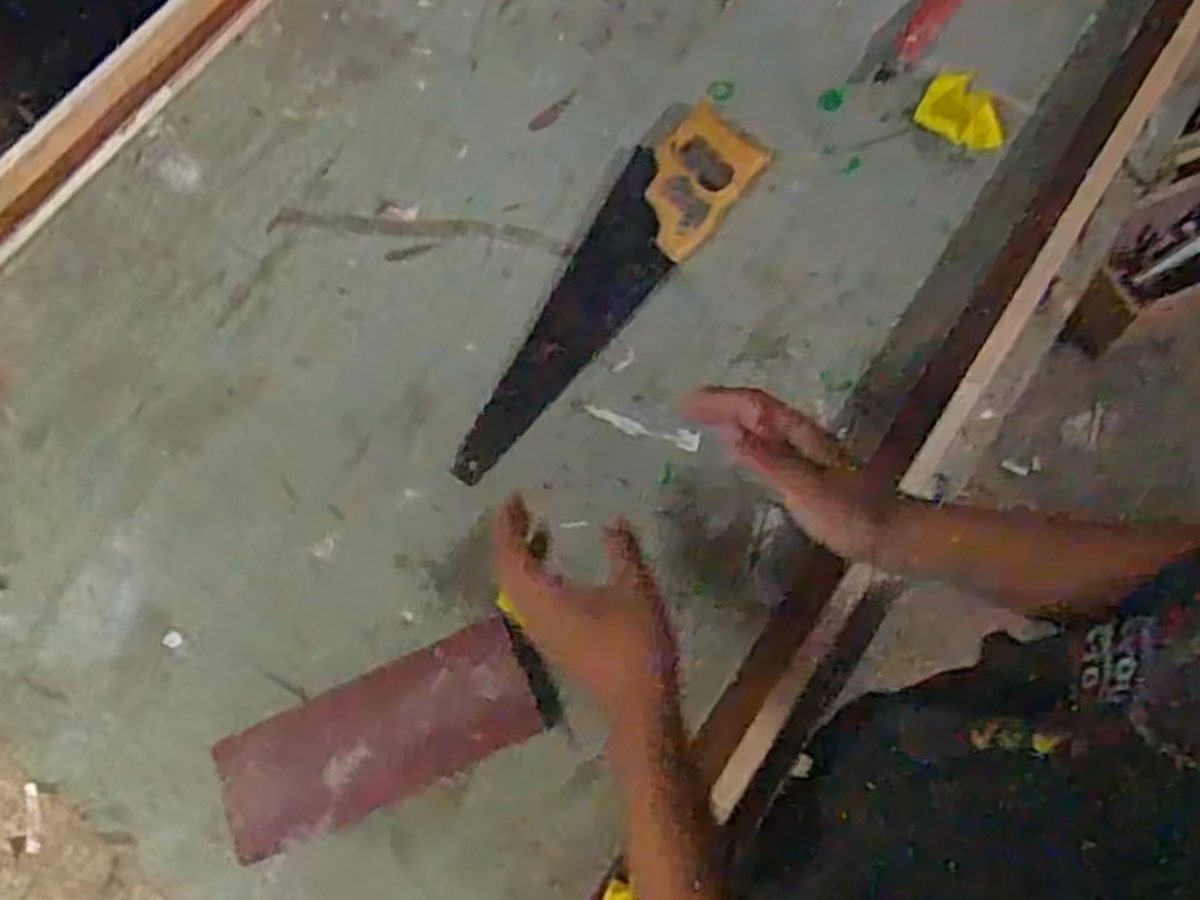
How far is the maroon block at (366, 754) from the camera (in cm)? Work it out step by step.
Edges: (225, 813), (545, 665)
Actual size ≈ 26.1 cm
Apparent size = √((545 - 225)² + (813 - 665)²) = 353 px
Focal length ≈ 930 px
Distance from the camera = focal length × actual size / apparent size = 930 × 26.1 / 353 = 68.8 cm
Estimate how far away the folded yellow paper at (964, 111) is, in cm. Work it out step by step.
Edges: (920, 97), (1005, 140)
Actual size ≈ 8.9 cm
Apparent size = √((1005 - 920)² + (140 - 97)²) = 95 px
Distance from the camera = focal length × actual size / apparent size = 930 × 8.9 / 95 = 87.1 cm
